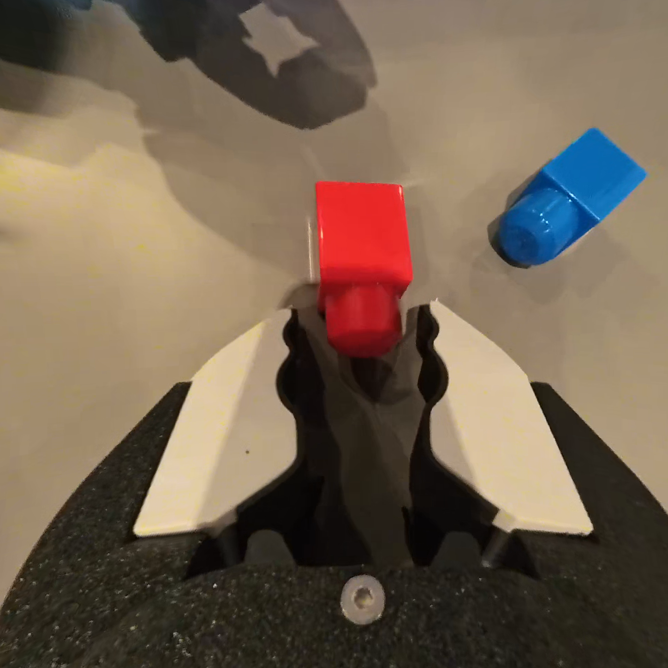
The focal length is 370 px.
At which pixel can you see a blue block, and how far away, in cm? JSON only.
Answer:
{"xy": [568, 198], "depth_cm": 14.1}

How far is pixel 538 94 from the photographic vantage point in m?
0.201

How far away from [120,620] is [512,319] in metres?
0.157

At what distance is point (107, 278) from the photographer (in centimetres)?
15.0

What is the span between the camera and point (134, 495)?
6.8 cm

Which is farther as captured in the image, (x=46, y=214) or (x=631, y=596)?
(x=46, y=214)

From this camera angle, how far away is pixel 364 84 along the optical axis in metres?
0.192

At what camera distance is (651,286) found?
16.7 cm

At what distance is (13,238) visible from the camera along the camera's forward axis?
5.99 inches

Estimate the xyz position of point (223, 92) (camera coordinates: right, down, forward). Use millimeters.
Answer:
(-50, -112, 183)

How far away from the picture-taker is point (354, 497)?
0.130m

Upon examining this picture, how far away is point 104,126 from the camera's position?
171 mm

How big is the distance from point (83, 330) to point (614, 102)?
0.290m

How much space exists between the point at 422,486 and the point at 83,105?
20.6 cm

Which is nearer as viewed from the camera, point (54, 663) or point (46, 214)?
point (54, 663)

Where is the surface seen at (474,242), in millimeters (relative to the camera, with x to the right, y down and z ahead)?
(66, -41, 167)

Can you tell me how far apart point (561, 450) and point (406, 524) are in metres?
0.077
